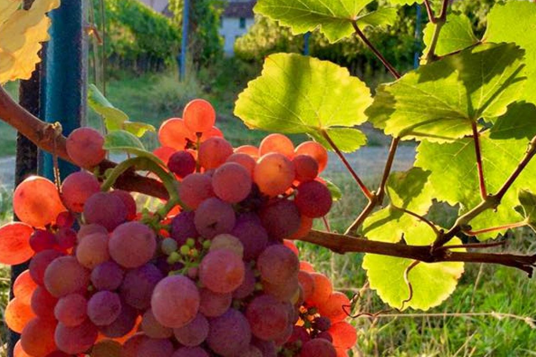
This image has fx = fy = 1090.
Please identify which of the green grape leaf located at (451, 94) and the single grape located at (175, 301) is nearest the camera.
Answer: The single grape
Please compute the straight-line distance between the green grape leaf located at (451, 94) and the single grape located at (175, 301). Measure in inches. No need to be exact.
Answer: Around 6 inches
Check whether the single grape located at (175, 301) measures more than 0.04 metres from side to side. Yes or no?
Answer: No
